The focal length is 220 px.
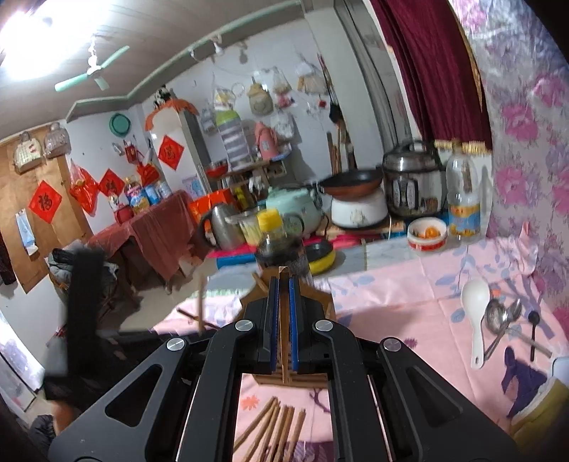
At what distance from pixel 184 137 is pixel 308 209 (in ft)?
6.26

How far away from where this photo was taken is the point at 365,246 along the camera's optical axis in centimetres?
68.5

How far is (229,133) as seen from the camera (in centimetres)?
191.1

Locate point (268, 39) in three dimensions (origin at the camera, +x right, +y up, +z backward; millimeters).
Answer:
(-178, 2055, -1676)

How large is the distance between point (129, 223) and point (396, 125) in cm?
245.7

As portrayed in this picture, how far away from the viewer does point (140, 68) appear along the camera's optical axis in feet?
4.74

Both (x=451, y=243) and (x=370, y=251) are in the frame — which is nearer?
(x=451, y=243)

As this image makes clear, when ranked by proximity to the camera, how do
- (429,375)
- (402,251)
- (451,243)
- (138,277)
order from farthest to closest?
1. (138,277)
2. (402,251)
3. (451,243)
4. (429,375)

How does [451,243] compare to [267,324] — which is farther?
[451,243]

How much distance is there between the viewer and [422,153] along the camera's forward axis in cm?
65.0

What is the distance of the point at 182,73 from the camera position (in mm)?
1980

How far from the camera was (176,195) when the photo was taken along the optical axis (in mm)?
1902

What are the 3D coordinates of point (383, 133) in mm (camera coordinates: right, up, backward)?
(950, 925, -1796)

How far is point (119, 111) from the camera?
6.626ft

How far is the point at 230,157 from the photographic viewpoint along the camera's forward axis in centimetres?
202.7

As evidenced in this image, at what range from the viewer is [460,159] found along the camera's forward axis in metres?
0.44

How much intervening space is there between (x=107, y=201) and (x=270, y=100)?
2194 millimetres

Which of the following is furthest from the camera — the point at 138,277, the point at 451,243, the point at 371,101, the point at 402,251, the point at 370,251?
the point at 138,277

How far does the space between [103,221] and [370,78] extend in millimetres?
3195

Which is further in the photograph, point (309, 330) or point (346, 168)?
point (346, 168)

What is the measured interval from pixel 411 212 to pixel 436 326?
498 millimetres

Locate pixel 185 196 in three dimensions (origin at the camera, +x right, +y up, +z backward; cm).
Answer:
(-99.4, 34.2, -202.0)

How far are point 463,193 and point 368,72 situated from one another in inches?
70.44
